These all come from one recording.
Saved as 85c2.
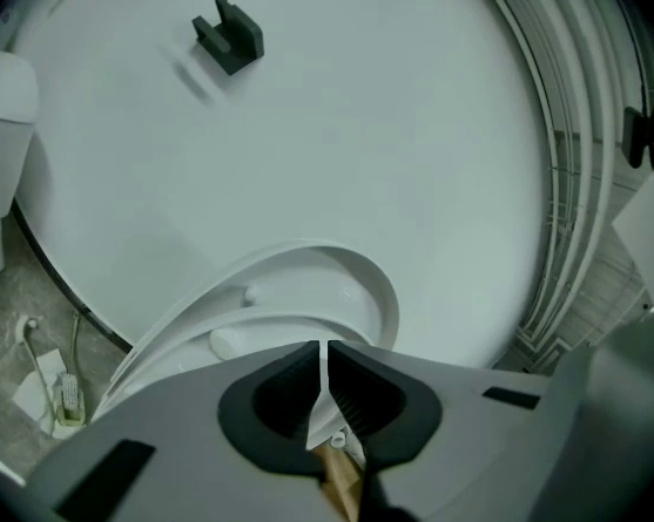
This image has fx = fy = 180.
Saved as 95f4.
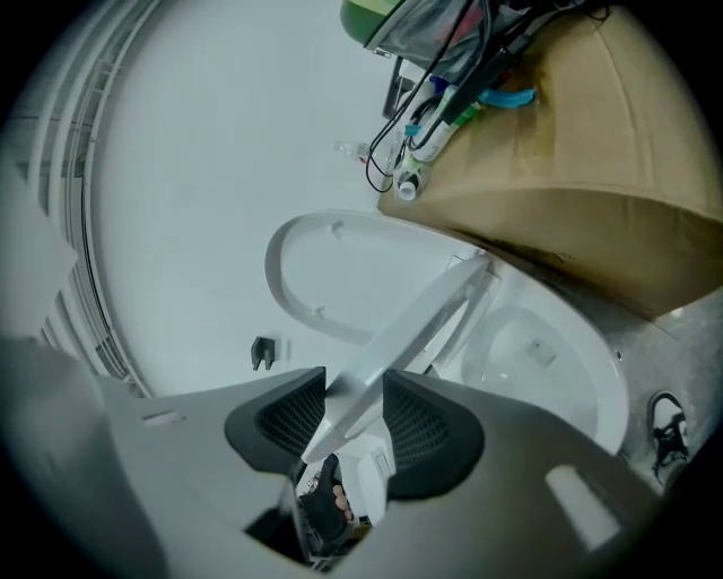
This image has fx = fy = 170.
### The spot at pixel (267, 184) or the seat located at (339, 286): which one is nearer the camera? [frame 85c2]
It looks like the seat located at (339, 286) is nearer.

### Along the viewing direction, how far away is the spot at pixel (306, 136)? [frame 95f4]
Its depth is about 0.487 m.

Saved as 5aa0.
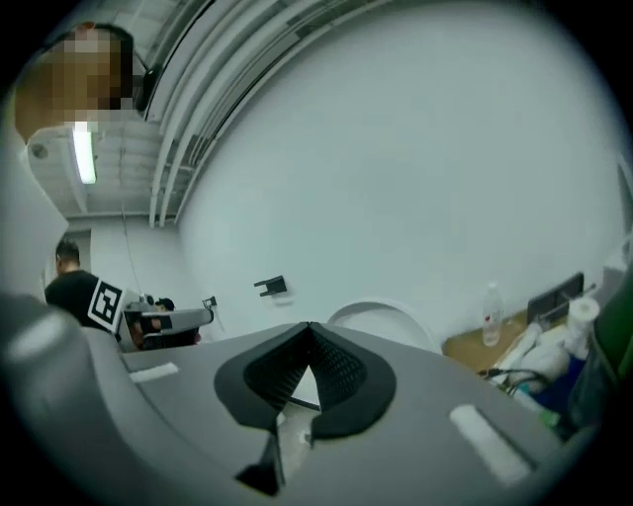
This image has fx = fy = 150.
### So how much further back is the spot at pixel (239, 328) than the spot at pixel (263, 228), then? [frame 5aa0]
The spot at pixel (239, 328) is 0.320 m farther back.

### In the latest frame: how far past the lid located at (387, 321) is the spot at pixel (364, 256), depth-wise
Around 0.241 m deeper.

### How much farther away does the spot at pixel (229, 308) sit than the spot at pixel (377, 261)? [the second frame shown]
0.277 m.

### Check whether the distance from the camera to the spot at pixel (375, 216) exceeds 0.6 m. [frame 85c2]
no

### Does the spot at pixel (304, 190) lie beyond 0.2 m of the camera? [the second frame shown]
yes

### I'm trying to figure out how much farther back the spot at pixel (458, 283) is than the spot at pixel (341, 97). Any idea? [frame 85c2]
0.211 m behind.

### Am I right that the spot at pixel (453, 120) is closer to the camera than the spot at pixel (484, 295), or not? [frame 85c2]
yes

